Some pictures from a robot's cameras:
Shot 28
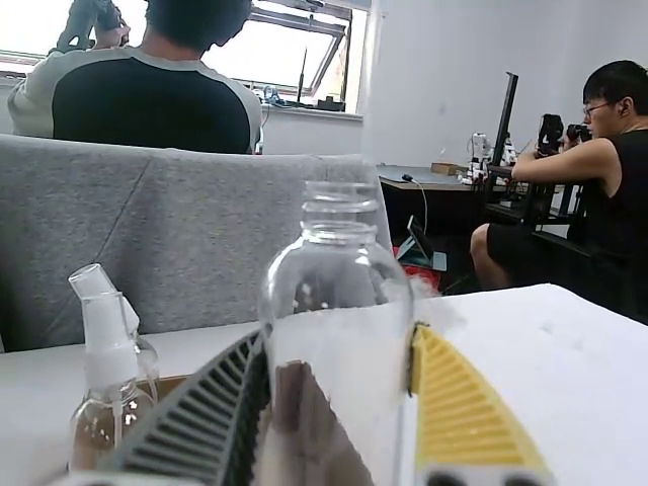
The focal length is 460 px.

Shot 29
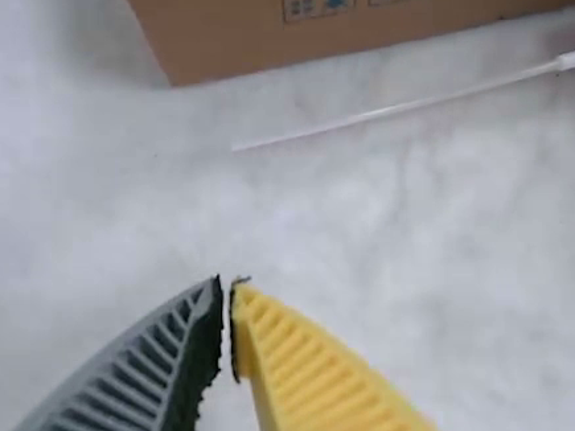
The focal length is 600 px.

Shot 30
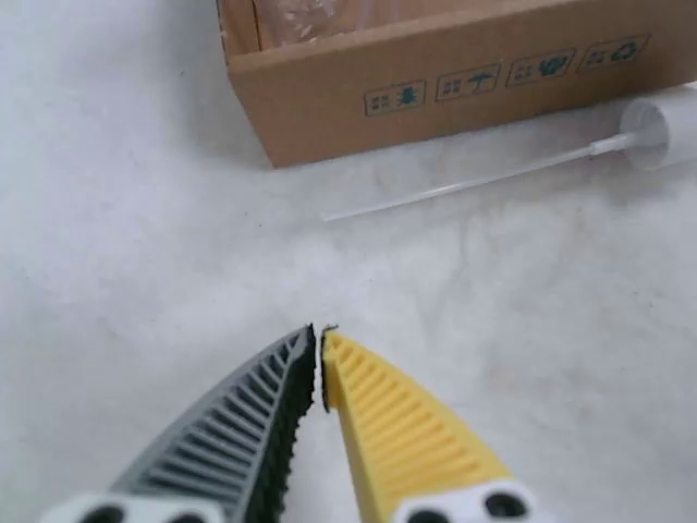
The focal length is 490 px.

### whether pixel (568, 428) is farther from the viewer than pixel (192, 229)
Nope.

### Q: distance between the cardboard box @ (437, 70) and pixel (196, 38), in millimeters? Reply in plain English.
Going straight from the cardboard box @ (437, 70) to pixel (196, 38) covers 164 millimetres.

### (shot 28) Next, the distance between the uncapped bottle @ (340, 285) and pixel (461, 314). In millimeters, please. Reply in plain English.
The distance separating the uncapped bottle @ (340, 285) and pixel (461, 314) is roughly 525 millimetres.

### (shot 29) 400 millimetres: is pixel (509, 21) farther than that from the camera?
Nope.

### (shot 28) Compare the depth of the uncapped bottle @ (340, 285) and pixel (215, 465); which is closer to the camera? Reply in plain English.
From the camera's viewpoint, the closer of the uncapped bottle @ (340, 285) and pixel (215, 465) is pixel (215, 465).

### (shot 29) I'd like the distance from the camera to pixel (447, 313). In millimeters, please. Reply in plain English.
The distance between the camera and pixel (447, 313) comes out to 219 millimetres.

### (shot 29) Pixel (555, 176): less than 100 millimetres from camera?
Nope.

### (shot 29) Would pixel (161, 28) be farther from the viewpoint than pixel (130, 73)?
Nope.

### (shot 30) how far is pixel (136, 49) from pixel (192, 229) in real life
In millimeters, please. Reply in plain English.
As the crow flies, pixel (192, 229) to pixel (136, 49) is 124 millimetres.

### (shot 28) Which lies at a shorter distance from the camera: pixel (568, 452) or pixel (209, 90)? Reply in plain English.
Of pixel (568, 452) and pixel (209, 90), nearest the camera position is pixel (568, 452).

